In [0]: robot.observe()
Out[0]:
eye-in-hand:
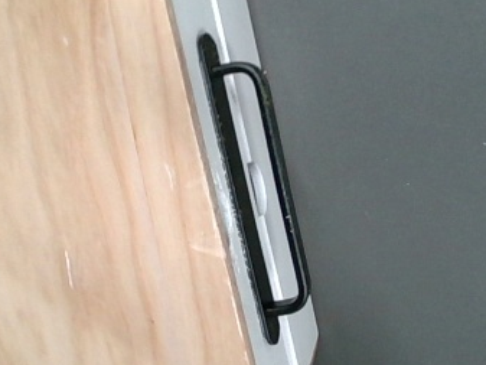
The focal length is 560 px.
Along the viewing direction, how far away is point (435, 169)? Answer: The distance from the camera to point (435, 169) is 19.1 inches.
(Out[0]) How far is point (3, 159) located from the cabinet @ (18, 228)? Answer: The estimated distance from the cabinet @ (18, 228) to point (3, 159) is 1.7 inches.
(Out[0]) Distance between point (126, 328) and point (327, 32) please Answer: The distance separating point (126, 328) and point (327, 32) is roughly 11.8 inches.
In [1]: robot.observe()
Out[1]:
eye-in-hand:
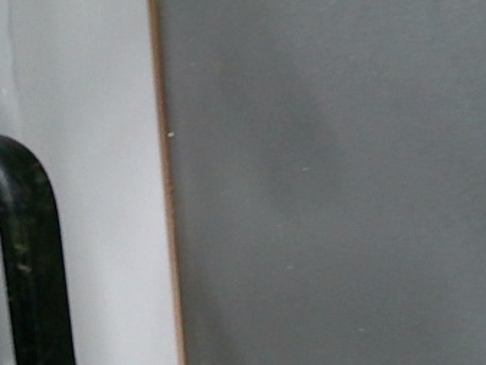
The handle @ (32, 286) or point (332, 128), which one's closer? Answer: Measured from the camera, the closer of point (332, 128) and the handle @ (32, 286) is the handle @ (32, 286).
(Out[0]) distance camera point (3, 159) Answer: The distance from the camera to point (3, 159) is 13.3 inches.
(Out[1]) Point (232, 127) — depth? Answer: Seen from the camera, point (232, 127) lies at a depth of 10.9 inches.
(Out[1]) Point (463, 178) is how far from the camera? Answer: Point (463, 178) lies at roughly 9.6 inches from the camera.
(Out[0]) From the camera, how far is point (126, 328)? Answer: Looking through the camera, point (126, 328) is about 13.4 inches away.
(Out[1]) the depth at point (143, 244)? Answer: The range from the camera to point (143, 244) is 10.2 inches.
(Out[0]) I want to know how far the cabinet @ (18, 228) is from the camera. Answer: The camera depth at the cabinet @ (18, 228) is 13.6 inches.
